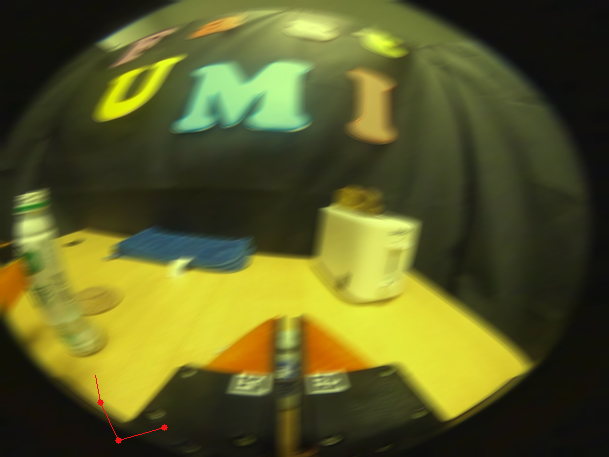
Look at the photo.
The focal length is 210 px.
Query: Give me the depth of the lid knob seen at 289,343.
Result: 0.100 meters
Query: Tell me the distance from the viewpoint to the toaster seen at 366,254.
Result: 0.307 meters
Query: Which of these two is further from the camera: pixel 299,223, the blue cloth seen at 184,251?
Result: Pixel 299,223
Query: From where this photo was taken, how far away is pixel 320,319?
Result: 0.267 meters
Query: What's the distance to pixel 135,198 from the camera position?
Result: 0.432 meters
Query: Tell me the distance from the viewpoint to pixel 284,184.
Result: 0.499 meters
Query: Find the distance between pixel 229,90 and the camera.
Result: 0.395 meters
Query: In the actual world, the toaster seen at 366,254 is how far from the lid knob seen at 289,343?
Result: 0.235 meters
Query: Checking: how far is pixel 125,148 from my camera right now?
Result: 0.367 meters
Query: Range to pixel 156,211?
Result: 0.462 meters
